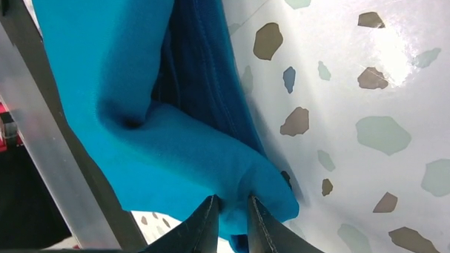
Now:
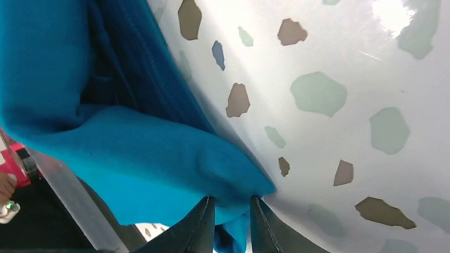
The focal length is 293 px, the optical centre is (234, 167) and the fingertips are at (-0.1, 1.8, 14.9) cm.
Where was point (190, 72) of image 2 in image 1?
[252, 86]
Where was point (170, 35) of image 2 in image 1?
[240, 50]
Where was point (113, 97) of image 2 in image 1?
[158, 91]
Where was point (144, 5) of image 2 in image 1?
[221, 17]
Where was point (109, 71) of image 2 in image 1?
[162, 67]
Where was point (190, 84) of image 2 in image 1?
[248, 97]
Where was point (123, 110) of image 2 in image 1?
[175, 111]
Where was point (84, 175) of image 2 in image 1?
[102, 158]
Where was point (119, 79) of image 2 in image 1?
[171, 76]
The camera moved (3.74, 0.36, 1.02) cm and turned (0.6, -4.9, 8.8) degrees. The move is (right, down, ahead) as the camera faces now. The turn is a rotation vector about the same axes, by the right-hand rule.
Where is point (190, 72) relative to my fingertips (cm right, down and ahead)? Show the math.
Same point in image 1: (252, 86)
Lens distortion: small
With the camera's turn undone = (252, 86) rotated by (-0.6, 4.9, -8.8) degrees = (265, 85)
Disparity in x = 265 - 190 = 75 px
Pixels from centre = 265 - 234 = 31 px
Depth = (focal length · move right - pixels from centre · move ahead) / disparity = (293 · 3.74 - 31 · 1.02) / 75 = (1095.82 - 31.62) / 75 = 1064.2 / 75 = 14.2 cm
Right of the camera = (x - centre x) · depth / focal length = (190 - 234) · 14.2 / 293 = -2.1 cm
Down from the camera = (y - centre y) · depth / focal length = (72 - 167) · 14.2 / 293 = -4.6 cm
From the fingertips = (right, down, depth) - fingertips = (-2.1, -4.6, 14.2) - (-0.1, 1.8, 14.9) = (-2.0, -6.4, -0.7) cm
If I closed now, would that point be between the fingertips? no
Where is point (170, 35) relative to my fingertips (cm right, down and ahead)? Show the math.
Same point in image 1: (240, 50)
Lens distortion: small
With the camera's turn undone = (240, 50) rotated by (-0.6, 4.9, -8.8) degrees = (247, 52)
Disparity in x = 247 - 170 = 77 px
Pixels from centre = 247 - 234 = 13 px
Depth = (focal length · move right - pixels from centre · move ahead) / disparity = (293 · 3.74 - 13 · 1.02) / 77 = (1095.82 - 13.26) / 77 = 1082.56 / 77 = 14.1 cm
Right of the camera = (x - centre x) · depth / focal length = (170 - 234) · 14.1 / 293 = -3.1 cm
Down from the camera = (y - centre y) · depth / focal length = (35 - 167) · 14.1 / 293 = -6.4 cm
From the fingertips = (right, down, depth) - fingertips = (-3.1, -6.4, 14.1) - (-0.1, 1.8, 14.9) = (-3.0, -8.2, -0.8) cm
If I closed now, would that point be between the fingertips? no
